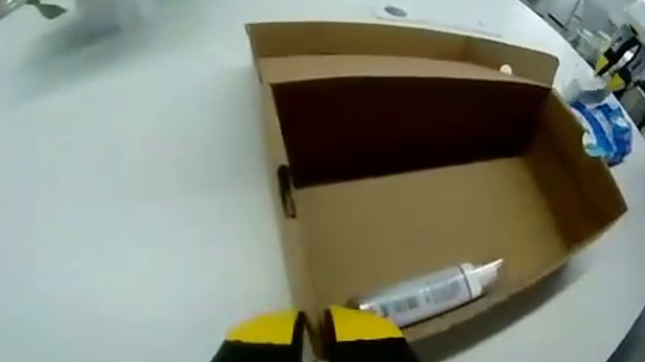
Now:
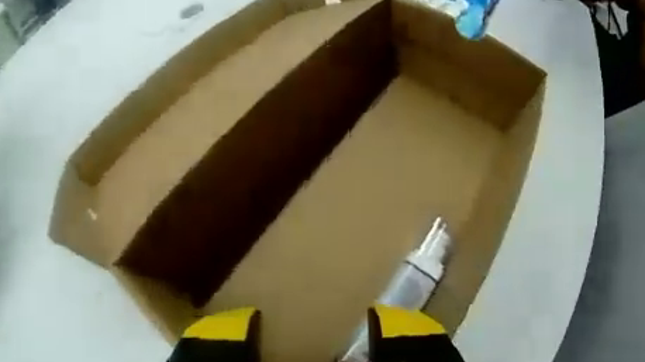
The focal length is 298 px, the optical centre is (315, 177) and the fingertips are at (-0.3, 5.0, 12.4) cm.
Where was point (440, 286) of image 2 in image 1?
[472, 305]
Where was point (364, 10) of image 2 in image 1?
[527, 82]
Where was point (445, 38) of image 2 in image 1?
[570, 140]
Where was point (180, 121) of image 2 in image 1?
[351, 61]
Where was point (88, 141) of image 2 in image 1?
[273, 25]
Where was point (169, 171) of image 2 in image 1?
[331, 72]
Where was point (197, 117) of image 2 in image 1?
[364, 64]
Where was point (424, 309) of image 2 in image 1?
[450, 314]
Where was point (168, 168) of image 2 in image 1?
[331, 71]
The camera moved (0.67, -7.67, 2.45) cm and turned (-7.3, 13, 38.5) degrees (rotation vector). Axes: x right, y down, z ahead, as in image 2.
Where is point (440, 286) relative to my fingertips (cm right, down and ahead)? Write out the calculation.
Match in image 1: (472, 305)
Lens distortion: too large to triangulate
Depth ~ 17.2 cm
Right of the camera ~ 8.1 cm
Down from the camera ~ 7.1 cm
From the fingertips = (right, down, depth) - fingertips = (8.1, 7.1, 17.2) - (-0.3, 5.0, 12.4) = (8.4, 2.1, 4.8) cm
Is that point where the fingertips would close? no
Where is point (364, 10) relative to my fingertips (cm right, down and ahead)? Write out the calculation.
Match in image 1: (527, 82)
Lens distortion: too large to triangulate
Depth ~ 20.6 cm
Right of the camera ~ 3.8 cm
Down from the camera ~ -13.1 cm
From the fingertips = (right, down, depth) - fingertips = (3.8, -13.1, 20.6) - (-0.3, 5.0, 12.4) = (4.1, -18.1, 8.2) cm
Is that point where the fingertips would close? no
